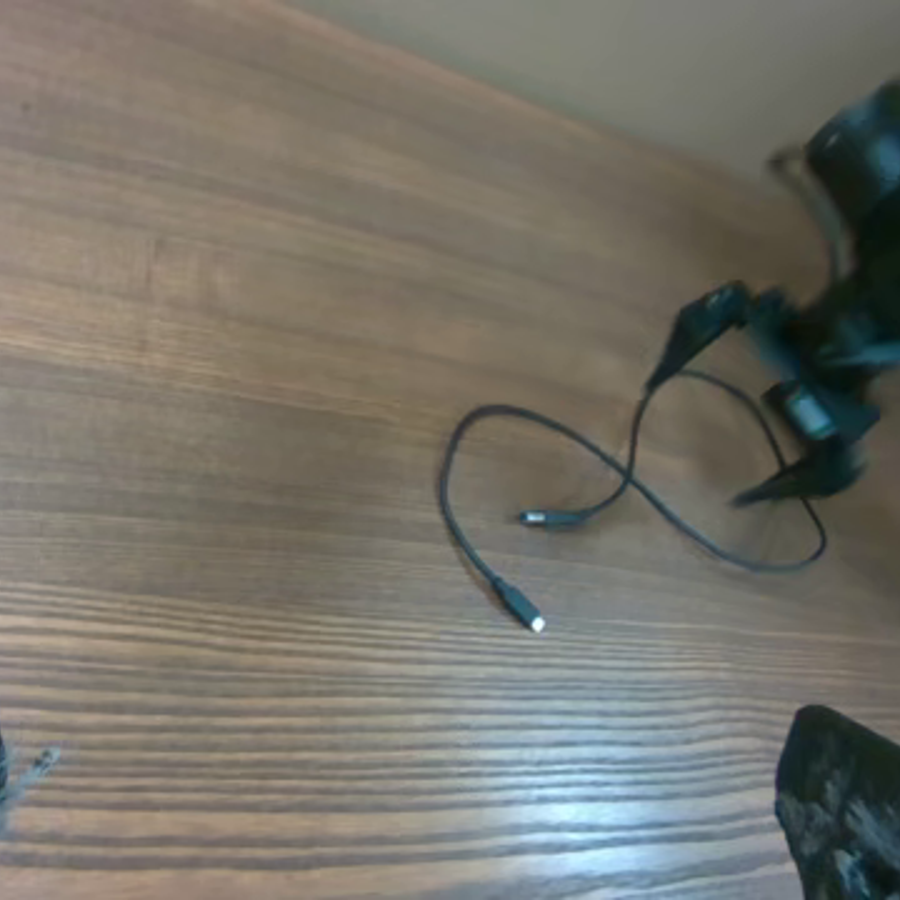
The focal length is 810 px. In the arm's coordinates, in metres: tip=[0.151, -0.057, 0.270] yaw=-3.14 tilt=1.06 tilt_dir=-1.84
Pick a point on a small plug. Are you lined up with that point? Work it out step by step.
Small plug: at (513, 598)
Where the gripper would land if it went straight down: (83, 876)
Error right in the image ≈ 0.210 m
Error up in the image ≈ 0.153 m
Image right, in the arm's axes = (cos(yaw), sin(yaw)) = (cos(-3.14), sin(-3.14)) = (-1.000, -0.002)
Image up, in the arm's axes = (-sin(yaw), cos(yaw)) = (0.002, -1.000)
Move = error right × image right + error up × image up = 0.210 × (-1.000, -0.002) + 0.153 × (0.002, -1.000) = (-0.210, -0.153) m
New position = tip + move = (0.151, -0.057) + (-0.210, -0.153) = (-0.059, -0.210) m
Distance to move = √((-0.210)² + (-0.153)²) = 0.260 m
Lined up (within 0.02 m)? 0.260 ≥ 0.02, so no
